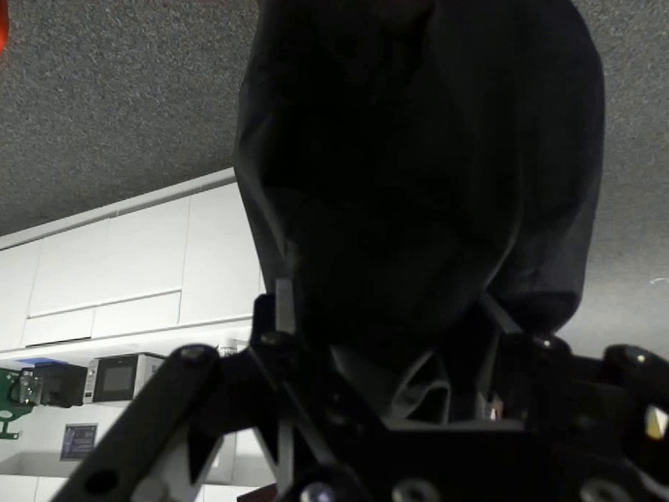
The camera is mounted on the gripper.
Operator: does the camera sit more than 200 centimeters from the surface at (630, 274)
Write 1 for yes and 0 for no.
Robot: 1
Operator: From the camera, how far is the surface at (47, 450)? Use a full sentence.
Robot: Measured from the camera, the surface at (47, 450) is 311 centimeters away.
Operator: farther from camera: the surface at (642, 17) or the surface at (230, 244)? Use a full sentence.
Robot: Looking at the surface at (642, 17) and the surface at (230, 244), the one further back is the surface at (230, 244).
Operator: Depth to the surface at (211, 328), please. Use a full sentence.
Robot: The distance from the camera to the surface at (211, 328) is 222 centimeters.
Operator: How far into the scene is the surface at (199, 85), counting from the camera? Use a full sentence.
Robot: The depth at the surface at (199, 85) is 201 centimeters.
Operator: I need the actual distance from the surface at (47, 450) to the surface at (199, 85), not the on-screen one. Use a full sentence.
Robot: The distance of the surface at (47, 450) from the surface at (199, 85) is about 266 centimeters.
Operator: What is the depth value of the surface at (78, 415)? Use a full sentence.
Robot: The photo places the surface at (78, 415) at a depth of 312 centimeters.
